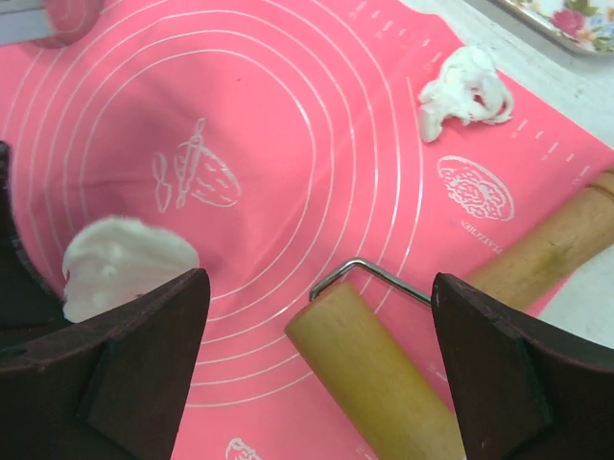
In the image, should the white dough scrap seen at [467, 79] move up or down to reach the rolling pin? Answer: Down
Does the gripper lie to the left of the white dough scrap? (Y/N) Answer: Y
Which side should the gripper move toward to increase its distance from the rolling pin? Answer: Left
